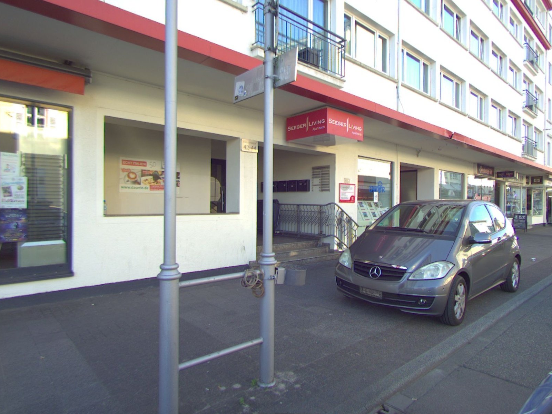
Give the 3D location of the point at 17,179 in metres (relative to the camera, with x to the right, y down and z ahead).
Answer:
(-3.51, -0.36, 4.74)

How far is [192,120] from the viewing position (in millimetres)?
6295

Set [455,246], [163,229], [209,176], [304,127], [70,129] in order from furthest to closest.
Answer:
[209,176], [304,127], [163,229], [70,129], [455,246]

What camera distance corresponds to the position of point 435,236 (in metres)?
4.60

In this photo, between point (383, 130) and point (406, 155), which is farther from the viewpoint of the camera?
point (406, 155)

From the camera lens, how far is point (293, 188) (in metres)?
10.1

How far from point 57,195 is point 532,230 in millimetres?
21935

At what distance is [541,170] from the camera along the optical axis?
64.7ft

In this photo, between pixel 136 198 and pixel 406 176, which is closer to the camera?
pixel 136 198

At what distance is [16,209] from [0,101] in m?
1.38

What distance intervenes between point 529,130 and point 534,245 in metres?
13.6

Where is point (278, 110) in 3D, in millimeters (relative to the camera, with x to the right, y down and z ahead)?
(19, -749, 2741)

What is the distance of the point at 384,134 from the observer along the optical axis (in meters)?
9.79

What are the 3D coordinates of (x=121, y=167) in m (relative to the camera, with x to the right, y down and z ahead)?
(-3.32, -0.83, 7.44)

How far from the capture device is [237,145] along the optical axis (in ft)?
23.2

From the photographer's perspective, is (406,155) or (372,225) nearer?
(372,225)

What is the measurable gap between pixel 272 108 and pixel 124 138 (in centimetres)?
575

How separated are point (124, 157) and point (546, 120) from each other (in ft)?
96.2

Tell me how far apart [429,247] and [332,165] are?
16.2ft

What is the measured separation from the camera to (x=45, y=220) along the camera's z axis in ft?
16.5

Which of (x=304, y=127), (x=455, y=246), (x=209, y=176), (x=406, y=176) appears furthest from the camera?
(x=406, y=176)

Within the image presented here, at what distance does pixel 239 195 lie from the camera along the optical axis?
7045mm

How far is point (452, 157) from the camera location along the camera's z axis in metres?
13.7
